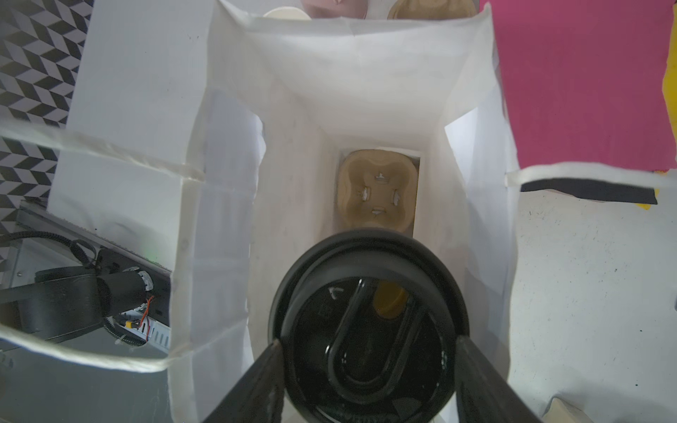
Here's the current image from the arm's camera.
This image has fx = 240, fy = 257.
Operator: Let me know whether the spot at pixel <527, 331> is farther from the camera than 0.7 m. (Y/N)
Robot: N
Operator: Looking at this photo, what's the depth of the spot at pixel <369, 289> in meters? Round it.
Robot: Seen from the camera, the spot at pixel <369, 289> lies at a depth of 0.09 m.
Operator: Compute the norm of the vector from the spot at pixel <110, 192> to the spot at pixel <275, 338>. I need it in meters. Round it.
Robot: distance from the spot at pixel <110, 192> to the spot at pixel <275, 338> is roughly 0.55 m
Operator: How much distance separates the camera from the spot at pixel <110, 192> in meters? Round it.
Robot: Relative to the camera, the spot at pixel <110, 192> sits at a depth of 0.44 m.
